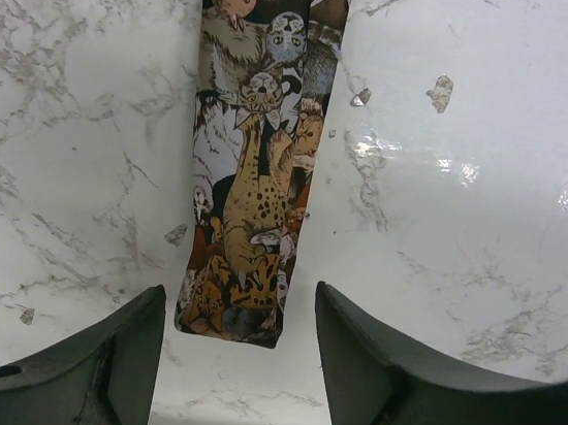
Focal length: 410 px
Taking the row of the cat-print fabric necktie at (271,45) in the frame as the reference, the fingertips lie below it.
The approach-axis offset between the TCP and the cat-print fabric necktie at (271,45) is 3.5 centimetres.
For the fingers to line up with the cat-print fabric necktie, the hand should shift 1.0 centimetres right.
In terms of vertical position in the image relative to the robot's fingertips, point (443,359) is further down.
